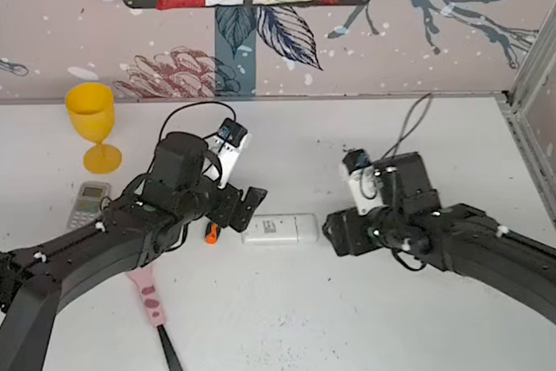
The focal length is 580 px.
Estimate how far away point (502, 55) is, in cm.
119.8
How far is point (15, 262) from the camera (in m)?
0.519
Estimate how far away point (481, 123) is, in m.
1.202
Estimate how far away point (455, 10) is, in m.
1.126
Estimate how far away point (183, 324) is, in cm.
91.7
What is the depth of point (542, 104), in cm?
125.0
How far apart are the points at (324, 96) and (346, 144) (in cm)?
14.5
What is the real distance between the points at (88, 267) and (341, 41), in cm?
79.0
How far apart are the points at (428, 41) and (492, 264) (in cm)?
68.9
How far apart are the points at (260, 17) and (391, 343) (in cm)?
63.9
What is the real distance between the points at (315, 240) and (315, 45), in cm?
41.6
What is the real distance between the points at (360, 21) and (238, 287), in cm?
56.9
